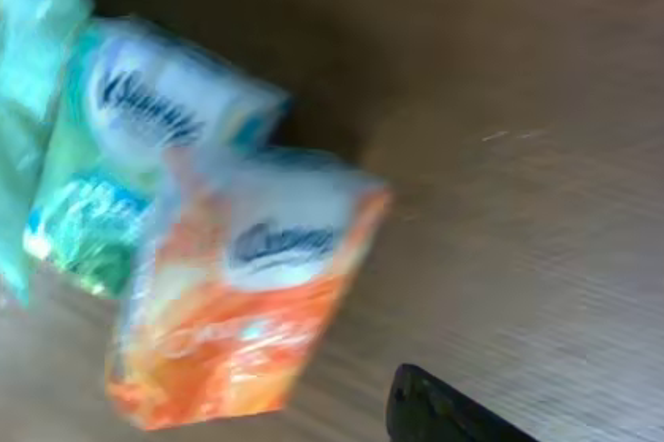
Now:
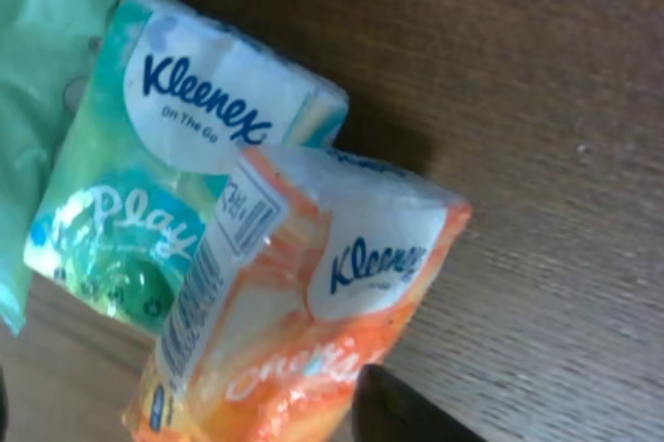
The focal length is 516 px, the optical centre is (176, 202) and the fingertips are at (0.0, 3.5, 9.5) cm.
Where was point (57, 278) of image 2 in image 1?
[50, 260]
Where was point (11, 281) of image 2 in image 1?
[17, 263]
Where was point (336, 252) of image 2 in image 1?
[240, 233]
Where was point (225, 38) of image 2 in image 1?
[165, 56]
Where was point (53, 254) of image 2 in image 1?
[44, 240]
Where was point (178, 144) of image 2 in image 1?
[131, 145]
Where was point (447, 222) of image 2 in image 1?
[361, 204]
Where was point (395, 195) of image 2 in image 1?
[298, 183]
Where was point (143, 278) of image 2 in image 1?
[119, 259]
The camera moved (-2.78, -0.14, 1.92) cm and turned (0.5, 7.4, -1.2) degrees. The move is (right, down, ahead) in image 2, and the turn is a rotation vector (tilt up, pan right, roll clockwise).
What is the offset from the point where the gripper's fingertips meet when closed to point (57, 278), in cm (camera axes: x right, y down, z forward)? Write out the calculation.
Match in image 1: (50, 260)
Lens distortion: small
Without the rotation = (50, 260) rotated by (-0.5, -7.4, 1.2) degrees = (-25, 264)
Parallax in x = -25 - 57 = -82 px
Pixels from centre = -25 - 176 = -201 px
Depth = (focal length * move right - pixels from centre * move ahead) / parallax = (516 * (-2.78) - (-201) * 1.92) / (-82) = (-1434.48 - (-385.92)) / (-82) = -1048.56 / (-82) = 12.8 cm
Right of the camera = (x - centre x) * depth / focal length = (57 - 176) * 12.8 / 516 = -3.0 cm
Down from the camera = (y - centre y) * depth / focal length = (278 - 202) * 12.8 / 516 = 1.9 cm
From the fingertips = (right, down, depth) - fingertips = (-3.0, 1.9, 12.8) - (0.0, 3.5, 9.5) = (-3.0, -1.6, 3.3) cm
Between the fingers? no
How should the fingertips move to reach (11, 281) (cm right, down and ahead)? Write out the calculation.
Match in image 1: (17, 263)
Lens distortion: small
Without the rotation = (17, 263) rotated by (-0.5, -7.4, 1.2) degrees = (-61, 267)
Parallax in x = -61 - 11 = -72 px
Pixels from centre = -61 - 176 = -237 px
Depth = (focal length * move right - pixels from centre * move ahead) / parallax = (516 * (-2.78) - (-237) * 1.92) / (-72) = (-1434.48 - (-455.04)) / (-72) = -979.44 / (-72) = 13.6 cm
Right of the camera = (x - centre x) * depth / focal length = (11 - 176) * 13.6 / 516 = -4.3 cm
Down from the camera = (y - centre y) * depth / focal length = (281 - 202) * 13.6 / 516 = 2.1 cm
From the fingertips = (right, down, depth) - fingertips = (-4.3, 2.1, 13.6) - (0.0, 3.5, 9.5) = (-4.3, -1.4, 4.1) cm
Between the fingers? no
